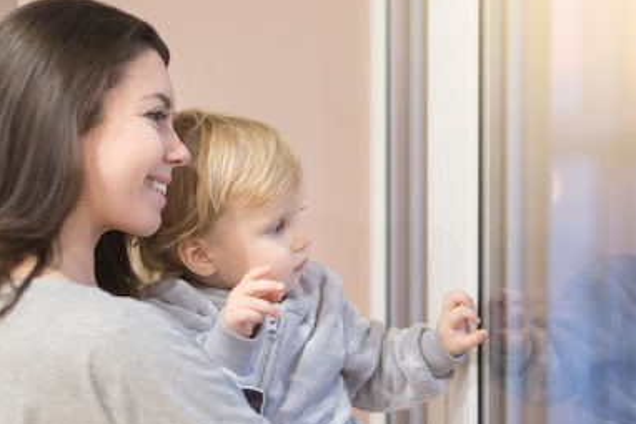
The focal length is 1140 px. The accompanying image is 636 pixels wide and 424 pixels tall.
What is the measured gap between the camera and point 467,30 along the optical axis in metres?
1.63

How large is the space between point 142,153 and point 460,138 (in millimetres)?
532

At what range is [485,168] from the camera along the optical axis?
63.5 inches

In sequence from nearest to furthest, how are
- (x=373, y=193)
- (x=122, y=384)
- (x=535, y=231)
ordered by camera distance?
(x=122, y=384)
(x=535, y=231)
(x=373, y=193)

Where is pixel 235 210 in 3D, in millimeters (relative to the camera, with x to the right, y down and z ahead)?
(-105, -2, 1459)

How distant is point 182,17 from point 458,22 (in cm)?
47

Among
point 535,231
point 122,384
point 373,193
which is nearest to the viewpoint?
point 122,384

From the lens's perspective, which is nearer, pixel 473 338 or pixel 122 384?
pixel 122 384

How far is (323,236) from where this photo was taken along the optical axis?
1901 mm

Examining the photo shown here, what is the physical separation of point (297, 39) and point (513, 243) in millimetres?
547

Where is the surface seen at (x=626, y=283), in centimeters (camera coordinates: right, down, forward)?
(38, 9, 142)

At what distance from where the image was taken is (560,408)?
153 cm

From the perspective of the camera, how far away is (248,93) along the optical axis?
1891 millimetres

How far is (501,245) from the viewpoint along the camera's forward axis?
1598 millimetres

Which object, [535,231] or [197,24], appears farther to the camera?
[197,24]

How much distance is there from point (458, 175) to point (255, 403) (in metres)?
0.48

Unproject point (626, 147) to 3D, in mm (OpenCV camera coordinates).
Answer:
(379, -80, 1410)

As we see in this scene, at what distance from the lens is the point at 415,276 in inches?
69.4

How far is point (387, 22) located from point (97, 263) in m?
0.62

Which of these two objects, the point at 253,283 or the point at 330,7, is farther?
the point at 330,7

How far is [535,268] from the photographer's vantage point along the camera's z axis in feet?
5.12

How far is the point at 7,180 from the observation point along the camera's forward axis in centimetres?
126

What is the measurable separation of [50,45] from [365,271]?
29.7 inches
